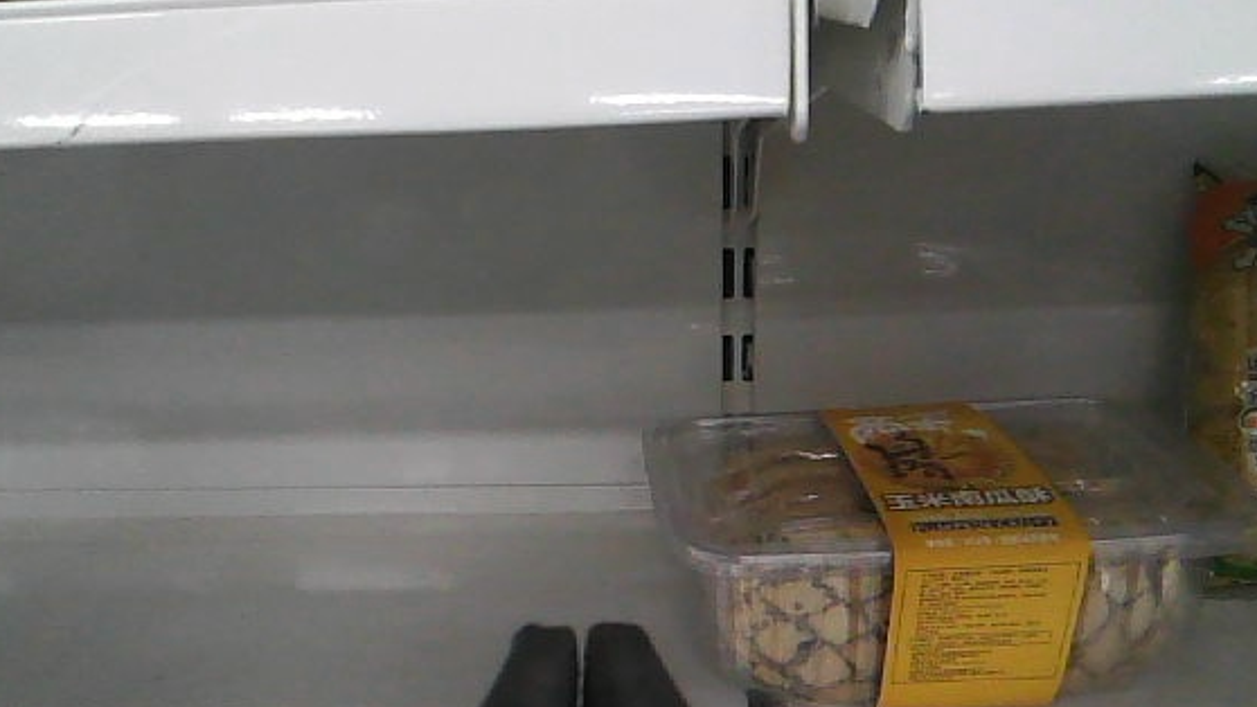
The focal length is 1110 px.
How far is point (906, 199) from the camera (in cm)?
58.7
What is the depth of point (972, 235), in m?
0.590
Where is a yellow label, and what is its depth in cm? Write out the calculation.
Location: (992, 543)
Edges: (895, 565), (1083, 529)
Size in the image = √((1083 − 895)² + (565 − 529)²) = 191 px
Real size ≈ 7.3 cm
Depth = focal length × real size ÷ size in the image = 1110 × 7.3 ÷ 191 = 42.4 cm
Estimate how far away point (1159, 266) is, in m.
0.587
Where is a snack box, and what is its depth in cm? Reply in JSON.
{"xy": [760, 503], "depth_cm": 47.8}
